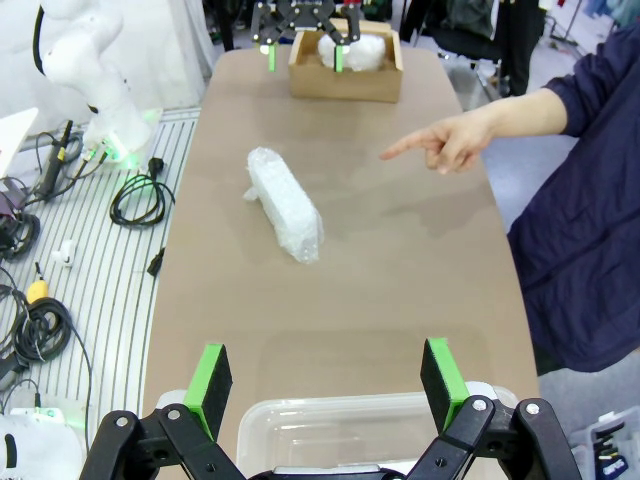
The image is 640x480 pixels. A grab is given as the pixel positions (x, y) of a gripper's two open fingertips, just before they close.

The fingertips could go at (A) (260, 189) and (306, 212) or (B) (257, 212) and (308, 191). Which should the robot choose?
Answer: B

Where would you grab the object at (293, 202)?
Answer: [[256, 208], [309, 192]]

